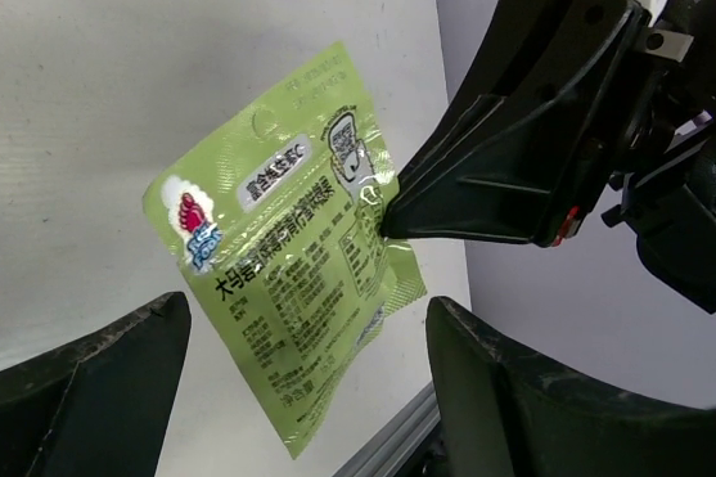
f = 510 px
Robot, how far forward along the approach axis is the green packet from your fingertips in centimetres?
1.6 centimeters
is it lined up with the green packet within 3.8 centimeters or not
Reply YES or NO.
YES
